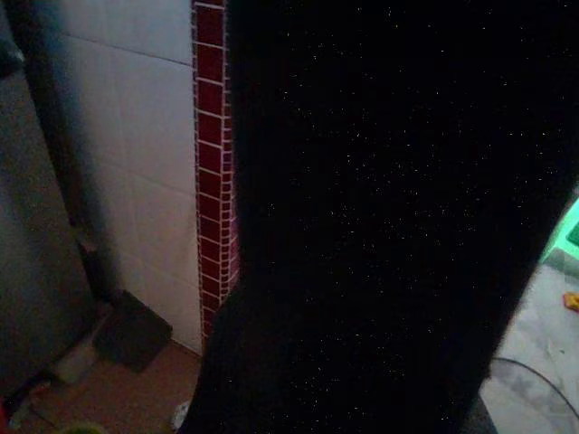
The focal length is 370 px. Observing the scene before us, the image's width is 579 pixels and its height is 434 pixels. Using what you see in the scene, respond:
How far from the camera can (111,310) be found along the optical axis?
938 mm

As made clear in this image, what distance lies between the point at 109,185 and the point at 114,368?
463 millimetres

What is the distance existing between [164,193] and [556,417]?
1.062 m

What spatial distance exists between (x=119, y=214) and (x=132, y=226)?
0.130 ft

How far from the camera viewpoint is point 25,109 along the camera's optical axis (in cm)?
62.4

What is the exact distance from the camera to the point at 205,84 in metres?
0.546

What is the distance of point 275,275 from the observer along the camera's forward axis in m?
0.061

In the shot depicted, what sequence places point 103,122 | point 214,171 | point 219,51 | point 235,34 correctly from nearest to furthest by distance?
point 235,34 < point 219,51 < point 214,171 < point 103,122

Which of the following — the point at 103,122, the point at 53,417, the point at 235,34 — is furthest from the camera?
the point at 53,417

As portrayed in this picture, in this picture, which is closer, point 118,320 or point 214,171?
point 214,171

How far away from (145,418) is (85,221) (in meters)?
0.477

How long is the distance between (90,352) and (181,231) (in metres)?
0.415

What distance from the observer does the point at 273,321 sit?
0.204ft

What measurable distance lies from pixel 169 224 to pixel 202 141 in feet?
0.760

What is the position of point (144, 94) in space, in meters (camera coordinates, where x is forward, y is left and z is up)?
(0.614, 0.242, 0.200)

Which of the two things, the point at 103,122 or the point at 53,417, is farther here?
the point at 53,417

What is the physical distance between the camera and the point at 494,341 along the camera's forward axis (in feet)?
0.208

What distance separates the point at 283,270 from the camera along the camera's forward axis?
61mm

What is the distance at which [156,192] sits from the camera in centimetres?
72.3

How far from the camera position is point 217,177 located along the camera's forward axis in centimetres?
61.2

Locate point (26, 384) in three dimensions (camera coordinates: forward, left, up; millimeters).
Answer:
(789, 558, -360)

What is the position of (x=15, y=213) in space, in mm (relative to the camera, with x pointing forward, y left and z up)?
(655, 485, 2)

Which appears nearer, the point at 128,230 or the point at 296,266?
the point at 296,266
